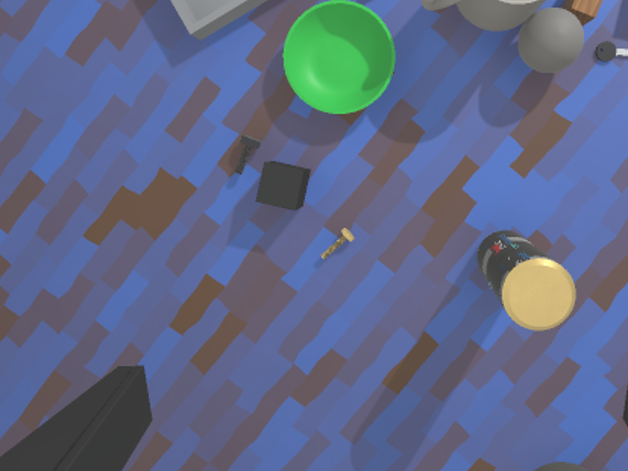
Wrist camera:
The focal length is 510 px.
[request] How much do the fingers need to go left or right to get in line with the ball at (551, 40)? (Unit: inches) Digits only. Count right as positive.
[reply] 5.5
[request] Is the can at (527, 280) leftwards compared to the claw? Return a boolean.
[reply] False
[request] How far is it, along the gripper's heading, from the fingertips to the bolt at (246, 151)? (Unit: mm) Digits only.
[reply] 378
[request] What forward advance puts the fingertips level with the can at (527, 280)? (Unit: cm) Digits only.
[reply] 23.2
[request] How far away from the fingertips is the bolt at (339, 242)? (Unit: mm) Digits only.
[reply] 380
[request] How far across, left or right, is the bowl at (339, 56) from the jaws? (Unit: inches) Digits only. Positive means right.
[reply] -1.8
